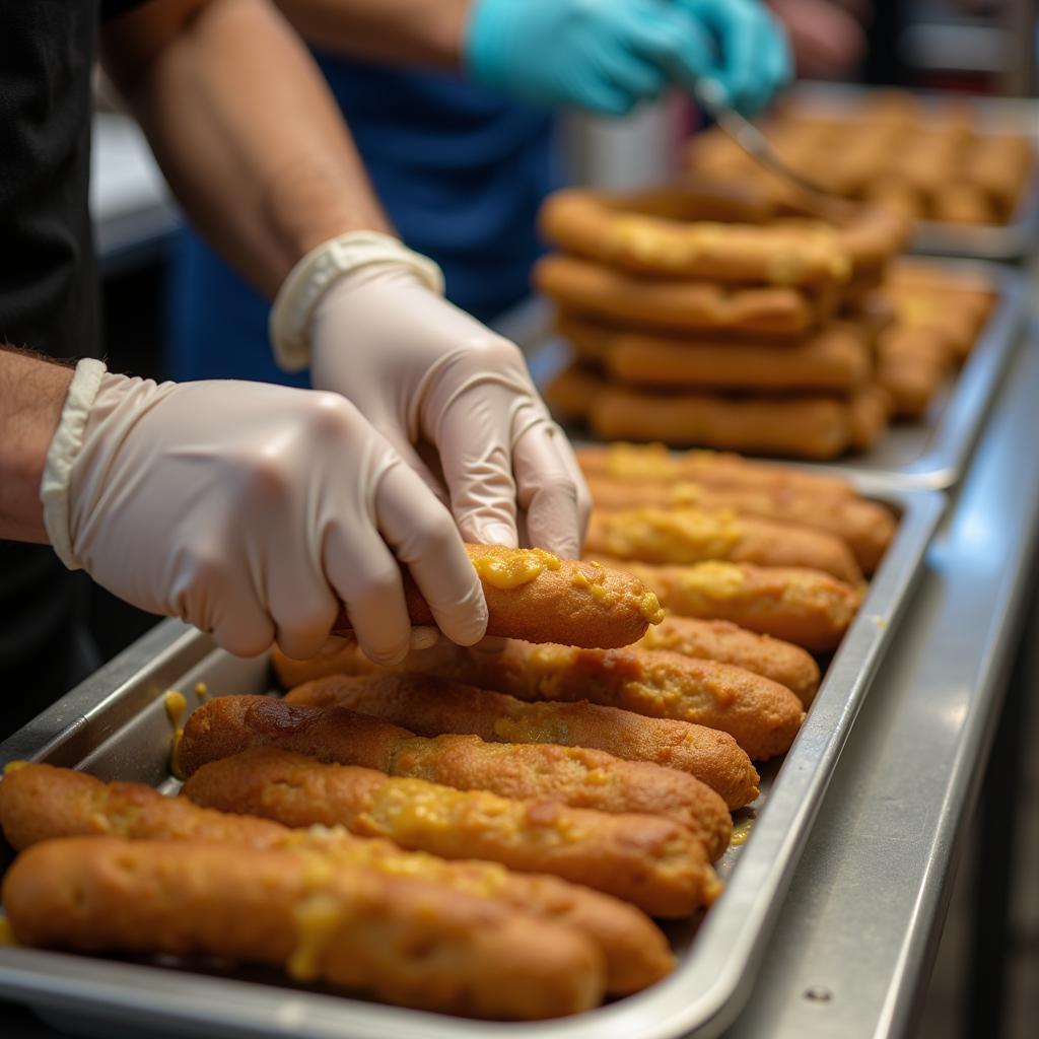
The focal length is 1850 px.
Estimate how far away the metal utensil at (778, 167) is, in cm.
126.8
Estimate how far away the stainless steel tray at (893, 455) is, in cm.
115.8
